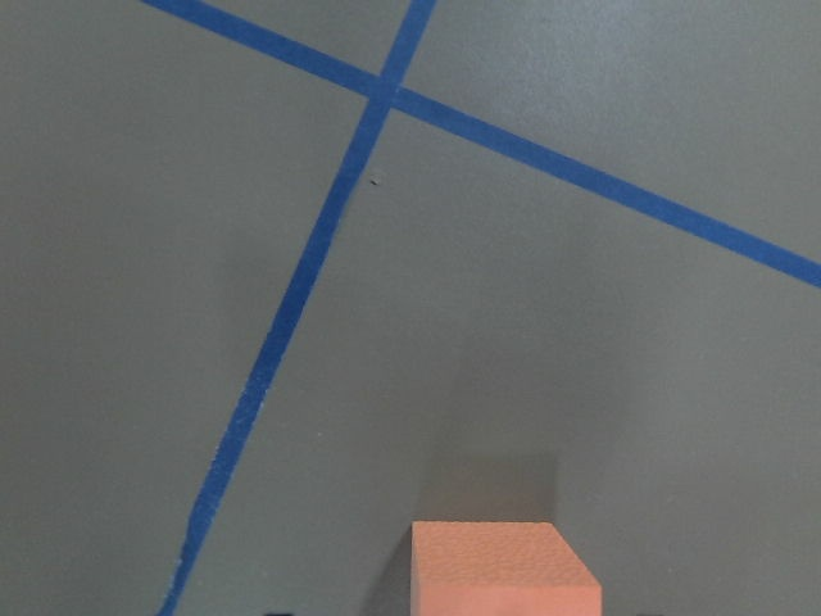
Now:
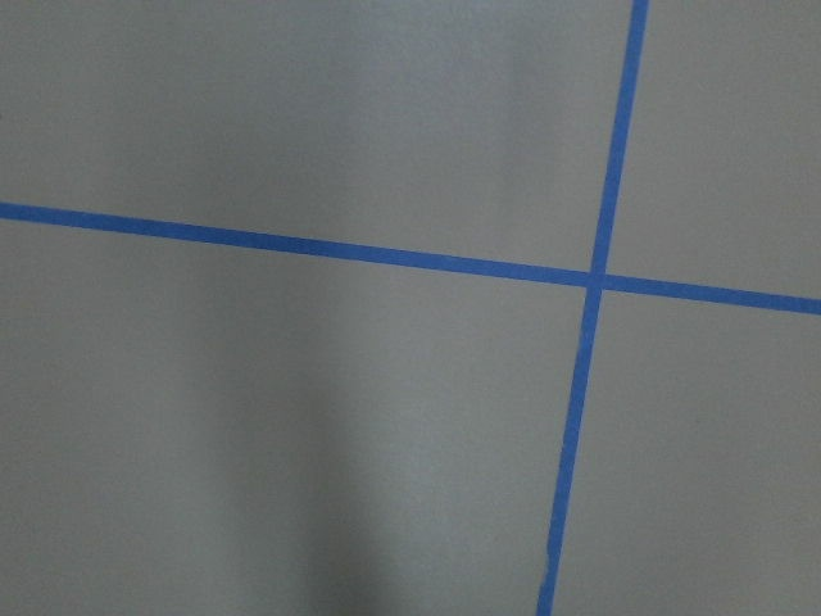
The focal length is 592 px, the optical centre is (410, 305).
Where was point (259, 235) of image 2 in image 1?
[774, 249]
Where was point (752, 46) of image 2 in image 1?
out of view
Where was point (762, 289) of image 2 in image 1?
out of view
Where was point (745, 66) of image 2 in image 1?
out of view
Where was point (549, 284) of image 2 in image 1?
out of view
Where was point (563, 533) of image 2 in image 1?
out of view
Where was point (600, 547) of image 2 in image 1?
out of view
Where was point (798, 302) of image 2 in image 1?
out of view
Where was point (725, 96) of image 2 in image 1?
out of view
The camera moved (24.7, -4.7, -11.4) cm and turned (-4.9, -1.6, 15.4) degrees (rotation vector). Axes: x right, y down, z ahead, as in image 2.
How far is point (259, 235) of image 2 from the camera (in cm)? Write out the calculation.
In image 1: (774, 249)
Lens distortion: small
Without the rotation = (774, 249) rotated by (4.9, 1.6, -15.4) degrees = (768, 95)
Shift in x = 768 − 259 = 509 px
Pixels from centre = 768 − 410 = 358 px
Depth = (focal length × move right − pixels from centre × move ahead) ÷ shift = (592 × 24.7 − 358 × (-11.4)) ÷ 509 = (14622.4 − (-4081.2)) ÷ 509 = 18703.6 ÷ 509 = 36.7 cm
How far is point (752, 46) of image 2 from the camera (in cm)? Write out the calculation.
In image 1: out of view, so can't triangulate
Estimated depth ≈ 36.8 cm
